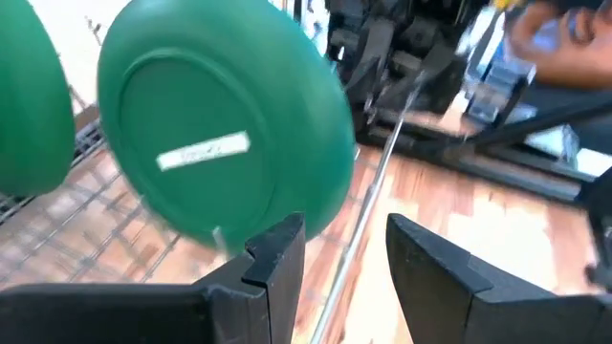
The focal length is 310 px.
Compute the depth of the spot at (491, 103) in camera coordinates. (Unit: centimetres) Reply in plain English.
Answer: Looking through the camera, the spot at (491, 103) is about 26.1 centimetres away.
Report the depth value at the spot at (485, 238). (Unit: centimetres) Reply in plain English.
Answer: The range from the camera to the spot at (485, 238) is 41.7 centimetres.
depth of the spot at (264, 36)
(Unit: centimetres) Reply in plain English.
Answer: Judging by eye, the spot at (264, 36) is 16.5 centimetres from the camera.
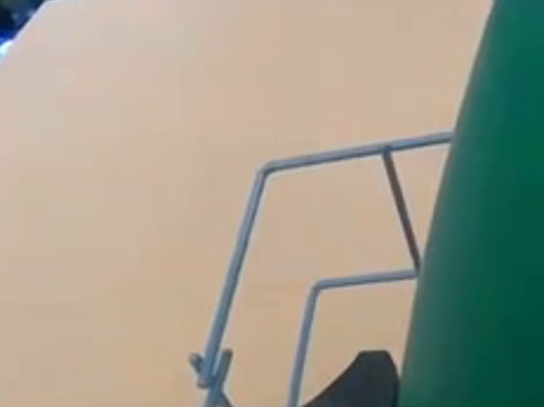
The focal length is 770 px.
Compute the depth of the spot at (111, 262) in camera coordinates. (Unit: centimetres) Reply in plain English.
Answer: Looking through the camera, the spot at (111, 262) is about 58.5 centimetres away.
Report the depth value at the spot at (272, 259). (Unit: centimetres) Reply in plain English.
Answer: The range from the camera to the spot at (272, 259) is 52.3 centimetres.
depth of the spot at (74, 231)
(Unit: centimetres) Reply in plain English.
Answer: Judging by eye, the spot at (74, 231) is 63.5 centimetres from the camera.
